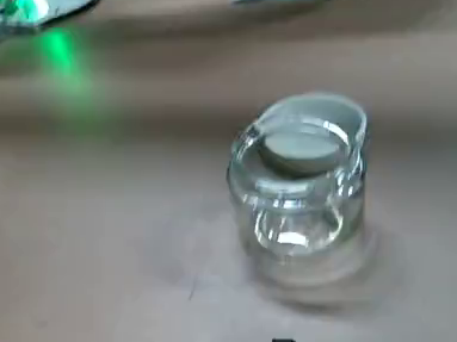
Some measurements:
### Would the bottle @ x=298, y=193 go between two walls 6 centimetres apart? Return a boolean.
false

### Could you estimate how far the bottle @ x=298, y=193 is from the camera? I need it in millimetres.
around 283 millimetres

